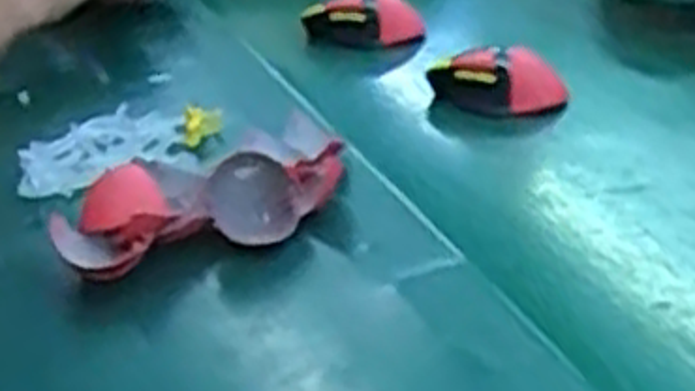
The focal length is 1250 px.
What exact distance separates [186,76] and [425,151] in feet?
0.780

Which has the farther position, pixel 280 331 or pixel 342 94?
pixel 342 94

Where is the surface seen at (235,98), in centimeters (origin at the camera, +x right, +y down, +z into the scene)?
(-9.9, -8.6, 111.2)

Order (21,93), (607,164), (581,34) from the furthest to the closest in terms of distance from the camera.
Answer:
1. (581,34)
2. (21,93)
3. (607,164)

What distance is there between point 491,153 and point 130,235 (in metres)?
0.305

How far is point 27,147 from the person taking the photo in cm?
96.4

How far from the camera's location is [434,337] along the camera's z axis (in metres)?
0.671

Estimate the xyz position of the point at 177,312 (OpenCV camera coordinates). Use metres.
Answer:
(-0.101, 0.070, 0.742)

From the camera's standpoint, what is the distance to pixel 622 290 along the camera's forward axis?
707mm

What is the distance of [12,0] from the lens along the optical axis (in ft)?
3.596

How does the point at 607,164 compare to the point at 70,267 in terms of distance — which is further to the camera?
the point at 607,164

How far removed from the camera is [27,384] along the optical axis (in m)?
0.689

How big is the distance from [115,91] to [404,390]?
53.2 cm

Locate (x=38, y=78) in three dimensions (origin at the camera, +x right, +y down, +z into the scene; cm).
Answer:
(-27.0, -10.3, 109.6)

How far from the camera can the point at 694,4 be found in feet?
3.534

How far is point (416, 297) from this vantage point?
716mm

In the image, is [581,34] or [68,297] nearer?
[68,297]

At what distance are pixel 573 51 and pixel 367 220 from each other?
527 mm

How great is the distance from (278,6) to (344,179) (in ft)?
2.256

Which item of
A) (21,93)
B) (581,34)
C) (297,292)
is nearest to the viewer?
(297,292)

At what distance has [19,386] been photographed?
68.9 cm

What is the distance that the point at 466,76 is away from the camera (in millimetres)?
975
